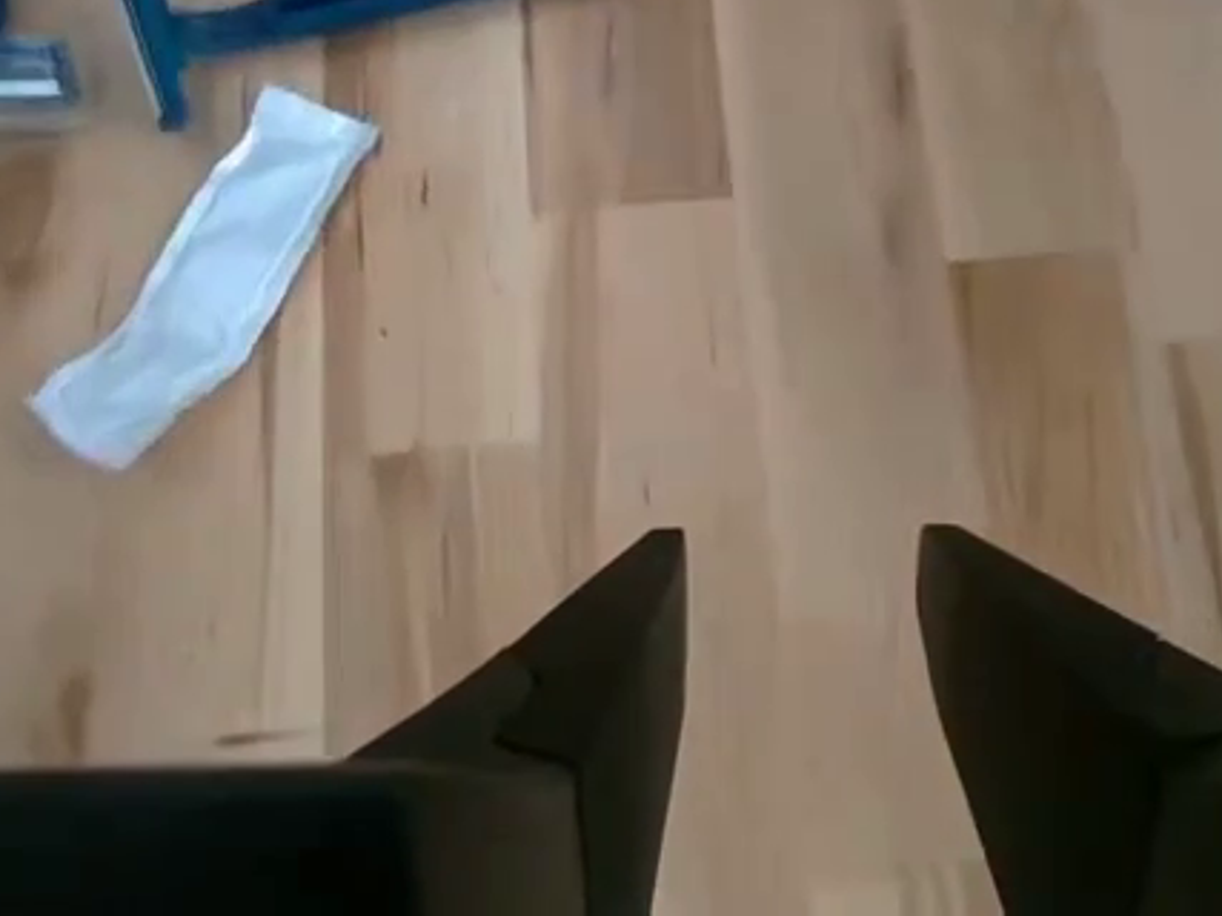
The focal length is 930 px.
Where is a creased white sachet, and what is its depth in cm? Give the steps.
Location: (121, 390)
Edge pixels: (81, 457), (338, 114)
Size in the image = √((338 - 81)² + (457 - 114)²) = 429 px
Actual size ≈ 8.8 cm
Depth = focal length · actual size / size in the image = 930 · 8.8 / 429 = 19.1 cm
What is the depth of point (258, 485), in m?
0.184
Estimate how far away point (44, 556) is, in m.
0.180
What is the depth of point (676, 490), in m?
0.187
